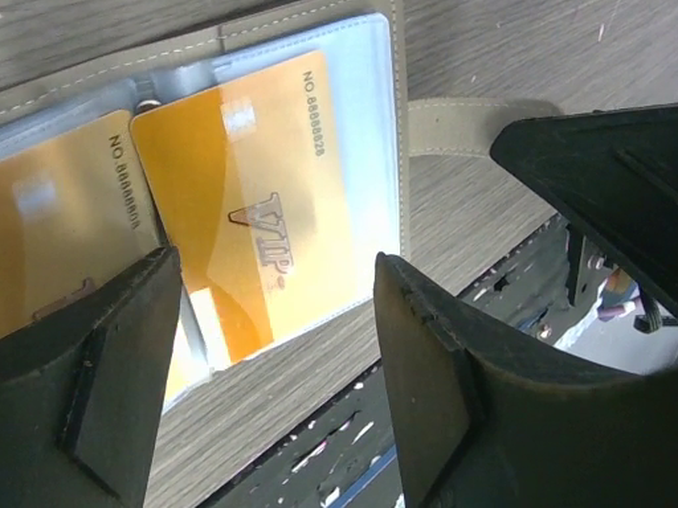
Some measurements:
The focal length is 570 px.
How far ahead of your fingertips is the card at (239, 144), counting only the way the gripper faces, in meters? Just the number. 0.025
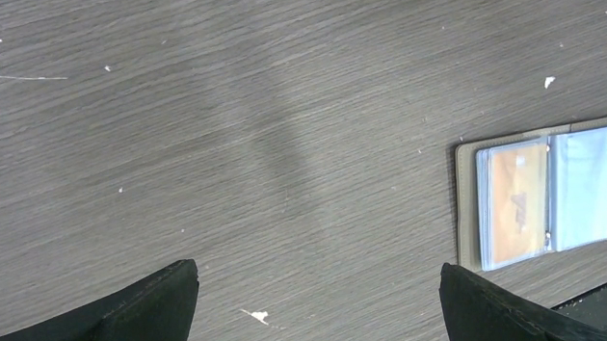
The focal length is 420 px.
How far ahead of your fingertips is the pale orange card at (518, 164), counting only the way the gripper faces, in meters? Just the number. 0.146
